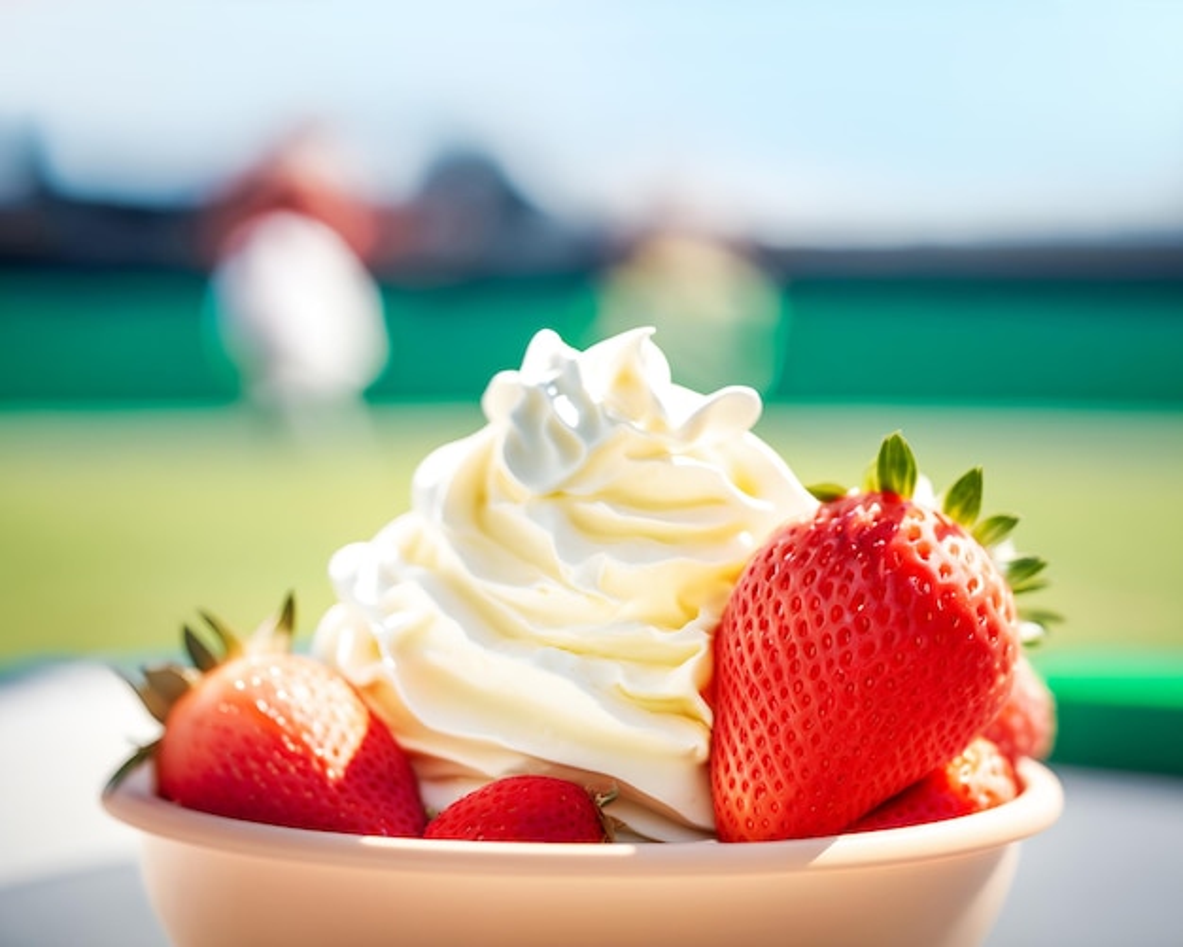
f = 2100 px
depth at the large red strawberry at <858, 654>: 0.253 m.
d(the bowl rim at <594, 859>, the green strawberry leaves at <959, 511>): 0.073 m.
distance camera to the bowl rim: 0.226 m.
the cream swirl camera depth: 0.283 m.
range to the green strawberry leaves at <959, 511>: 0.268 m.
est. distance the cream swirl at <567, 583> to the large red strawberry at <858, 654>: 0.047 m.
the point at <556, 707> distance to camera: 0.274 m.
